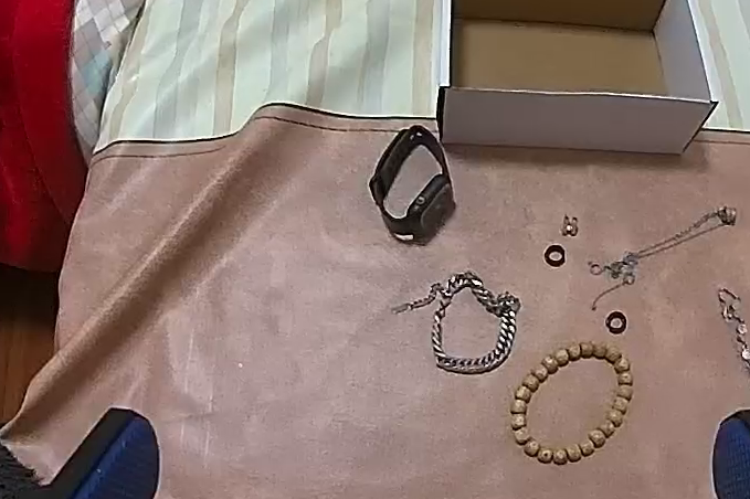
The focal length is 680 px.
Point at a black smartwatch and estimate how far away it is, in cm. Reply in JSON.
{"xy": [429, 211], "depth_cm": 42.7}
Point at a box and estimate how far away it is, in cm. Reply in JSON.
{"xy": [551, 52], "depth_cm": 50.4}
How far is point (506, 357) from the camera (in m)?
0.410
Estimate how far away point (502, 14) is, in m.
0.509
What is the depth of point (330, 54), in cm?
47.7
